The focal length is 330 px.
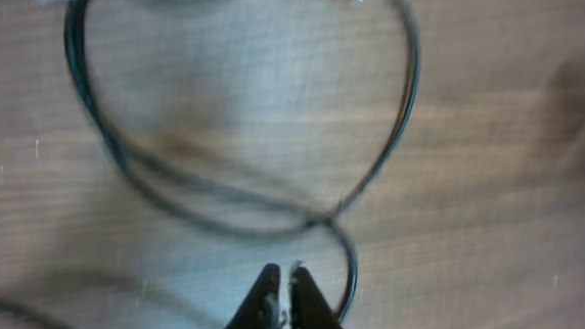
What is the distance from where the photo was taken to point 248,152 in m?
0.179

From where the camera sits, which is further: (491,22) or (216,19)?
(491,22)

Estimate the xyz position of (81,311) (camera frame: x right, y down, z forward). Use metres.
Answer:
(-0.112, 0.078, 0.173)

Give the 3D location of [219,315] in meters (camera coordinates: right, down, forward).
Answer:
(-0.042, 0.088, 0.191)

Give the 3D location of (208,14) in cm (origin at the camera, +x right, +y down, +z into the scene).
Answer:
(-4.2, -7.4, 16.3)

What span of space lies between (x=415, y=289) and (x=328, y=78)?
15.0 centimetres

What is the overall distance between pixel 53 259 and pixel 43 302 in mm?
25

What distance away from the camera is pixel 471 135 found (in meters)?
0.210

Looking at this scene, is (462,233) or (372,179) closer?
(372,179)

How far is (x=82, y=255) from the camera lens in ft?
0.553

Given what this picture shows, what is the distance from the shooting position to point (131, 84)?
0.160 metres

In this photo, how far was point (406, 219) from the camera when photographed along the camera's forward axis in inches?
8.26

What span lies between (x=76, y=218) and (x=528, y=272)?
296mm

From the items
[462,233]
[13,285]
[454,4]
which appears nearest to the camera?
[13,285]

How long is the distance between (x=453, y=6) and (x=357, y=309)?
193 mm

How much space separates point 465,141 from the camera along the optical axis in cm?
21.0

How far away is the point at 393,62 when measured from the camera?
0.190m

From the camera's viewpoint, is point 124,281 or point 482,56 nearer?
point 124,281

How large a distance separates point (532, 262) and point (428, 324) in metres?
0.091

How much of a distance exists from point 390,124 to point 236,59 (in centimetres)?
9.5

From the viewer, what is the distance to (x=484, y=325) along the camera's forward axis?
241mm

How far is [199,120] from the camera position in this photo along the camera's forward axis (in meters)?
0.171

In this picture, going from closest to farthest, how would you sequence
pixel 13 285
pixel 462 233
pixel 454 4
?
pixel 13 285 → pixel 454 4 → pixel 462 233
